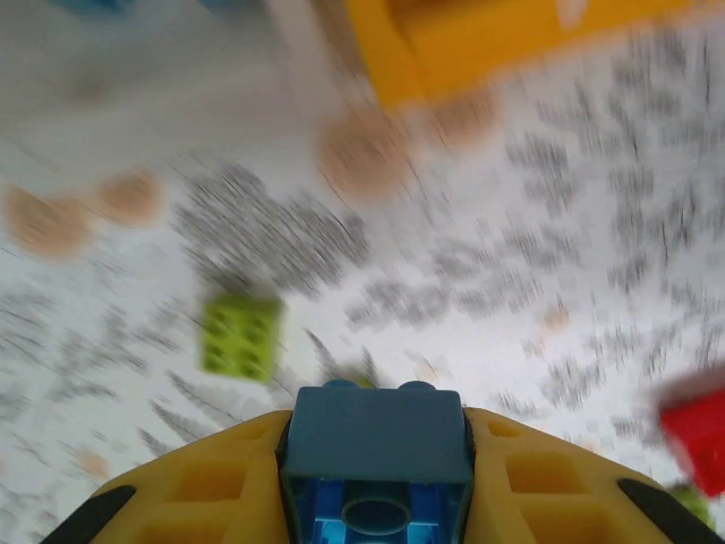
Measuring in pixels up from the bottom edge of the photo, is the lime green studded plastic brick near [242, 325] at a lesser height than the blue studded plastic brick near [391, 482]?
no
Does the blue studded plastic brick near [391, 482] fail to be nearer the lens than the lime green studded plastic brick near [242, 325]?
no
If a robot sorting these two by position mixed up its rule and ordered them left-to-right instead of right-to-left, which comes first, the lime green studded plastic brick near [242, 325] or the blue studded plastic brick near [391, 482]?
the lime green studded plastic brick
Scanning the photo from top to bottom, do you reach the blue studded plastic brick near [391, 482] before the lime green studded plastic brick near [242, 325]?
no
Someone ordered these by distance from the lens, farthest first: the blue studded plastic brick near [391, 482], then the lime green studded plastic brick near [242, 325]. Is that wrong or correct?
wrong
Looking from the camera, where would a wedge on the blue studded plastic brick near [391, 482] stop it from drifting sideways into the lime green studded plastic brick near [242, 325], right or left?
left
